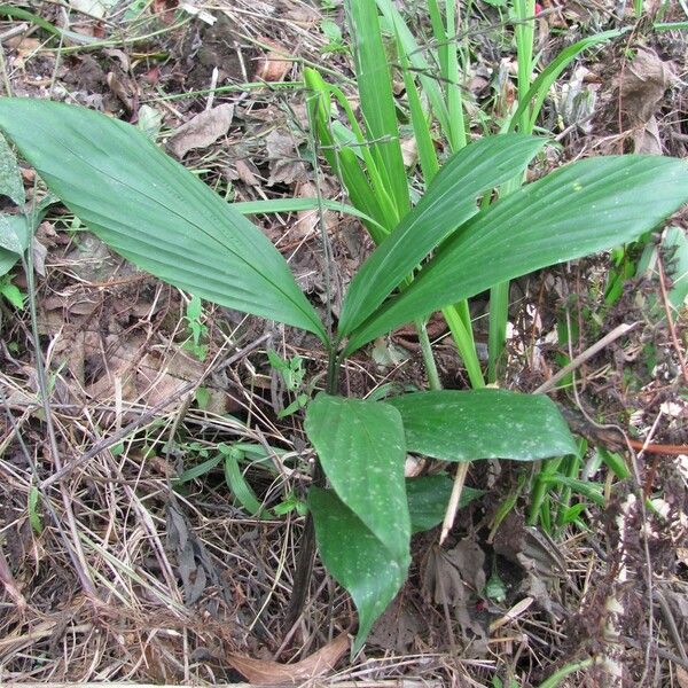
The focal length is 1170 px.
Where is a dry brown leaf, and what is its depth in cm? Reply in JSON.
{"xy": [290, 670], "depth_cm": 107.9}
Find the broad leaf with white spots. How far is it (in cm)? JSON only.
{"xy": [482, 425], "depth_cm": 91.0}
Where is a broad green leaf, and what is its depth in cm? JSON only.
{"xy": [436, 219], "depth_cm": 97.9}
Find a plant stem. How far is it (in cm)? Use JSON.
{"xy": [310, 525], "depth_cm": 103.0}
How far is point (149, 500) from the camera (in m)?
1.22
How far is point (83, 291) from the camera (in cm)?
134.1
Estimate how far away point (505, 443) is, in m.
0.89
